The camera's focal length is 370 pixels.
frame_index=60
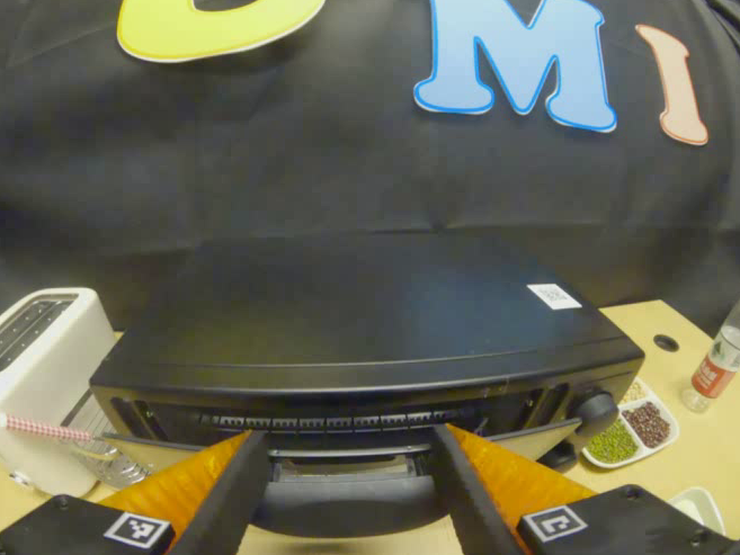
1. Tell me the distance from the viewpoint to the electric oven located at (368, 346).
Maybe 7.7 inches.
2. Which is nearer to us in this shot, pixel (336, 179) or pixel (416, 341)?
Pixel (416, 341), I think.
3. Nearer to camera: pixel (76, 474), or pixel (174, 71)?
I'd say pixel (76, 474).
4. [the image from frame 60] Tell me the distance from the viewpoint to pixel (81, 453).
Pixel (81, 453) sits about 8.0 inches away.
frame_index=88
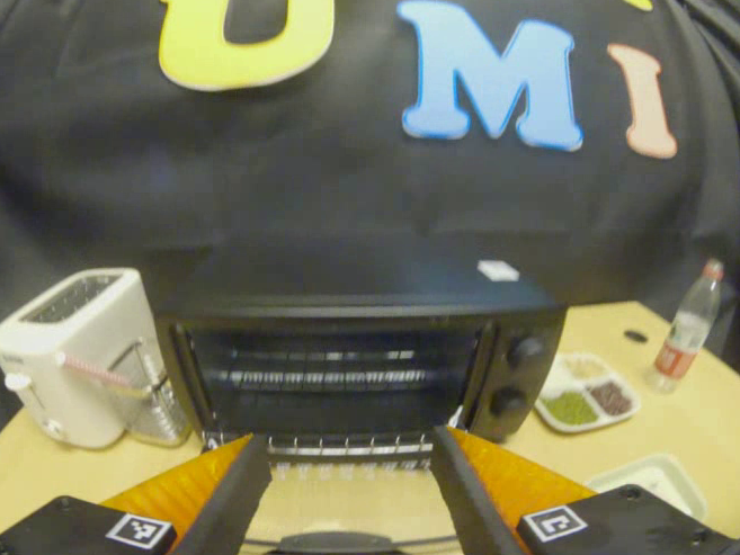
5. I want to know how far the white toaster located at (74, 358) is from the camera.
The white toaster located at (74, 358) sits about 10.4 inches away.
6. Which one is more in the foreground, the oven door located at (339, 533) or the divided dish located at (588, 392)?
The oven door is closer.
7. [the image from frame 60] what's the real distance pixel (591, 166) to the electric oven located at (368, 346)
The distance is about 20.1 inches.
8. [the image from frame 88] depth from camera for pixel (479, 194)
22.8 inches or so.
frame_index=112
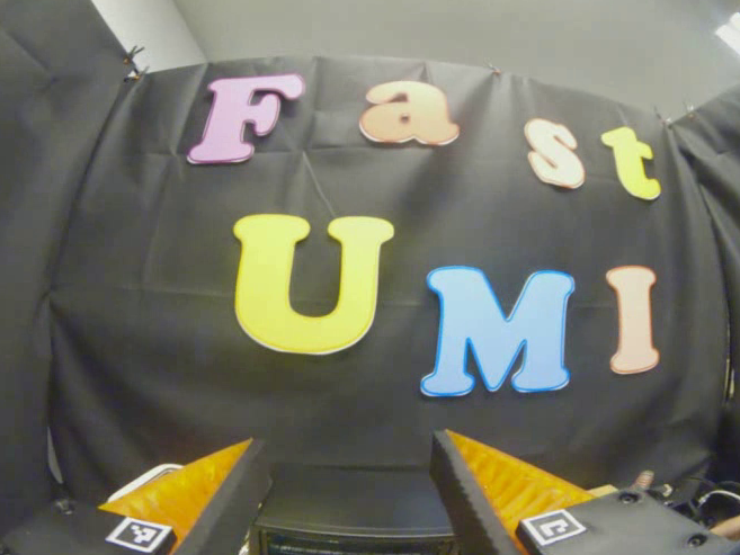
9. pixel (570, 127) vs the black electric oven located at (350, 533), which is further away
It's pixel (570, 127).
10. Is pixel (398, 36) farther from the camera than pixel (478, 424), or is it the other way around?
That's pixel (398, 36).
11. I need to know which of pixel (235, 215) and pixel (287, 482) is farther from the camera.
Probably pixel (235, 215).
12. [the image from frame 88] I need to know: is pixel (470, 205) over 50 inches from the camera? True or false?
false
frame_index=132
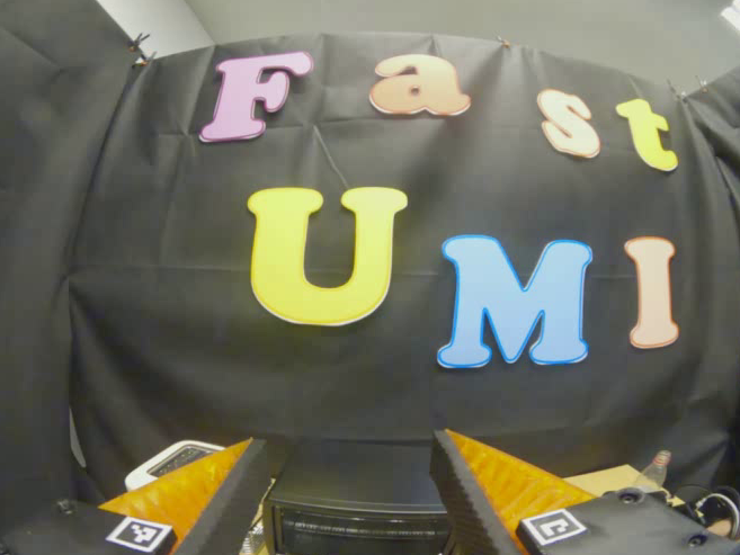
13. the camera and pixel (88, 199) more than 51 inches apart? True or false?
false
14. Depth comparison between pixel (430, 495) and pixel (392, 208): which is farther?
Pixel (392, 208) sits farther back.
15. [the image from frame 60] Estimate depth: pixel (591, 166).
I'd say 18.5 inches.
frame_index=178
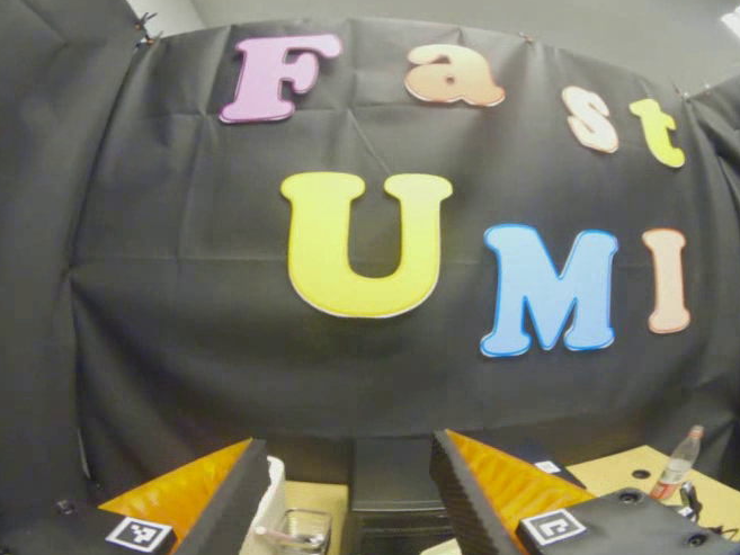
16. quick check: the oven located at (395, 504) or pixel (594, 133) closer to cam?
The oven located at (395, 504) is in front.
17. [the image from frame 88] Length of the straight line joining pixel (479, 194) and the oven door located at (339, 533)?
roughly 22.6 inches
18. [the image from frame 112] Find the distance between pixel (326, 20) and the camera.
The camera is 70.3 inches from pixel (326, 20).
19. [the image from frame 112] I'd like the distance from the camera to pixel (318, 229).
It's roughly 31.5 inches from the lens.
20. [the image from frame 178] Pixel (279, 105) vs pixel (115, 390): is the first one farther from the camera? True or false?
true
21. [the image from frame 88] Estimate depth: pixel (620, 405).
Roughly 14.8 inches.
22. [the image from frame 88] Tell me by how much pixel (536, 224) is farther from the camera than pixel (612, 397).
Depth difference is 8.5 inches.
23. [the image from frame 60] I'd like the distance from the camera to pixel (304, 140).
16.1 inches from the camera.
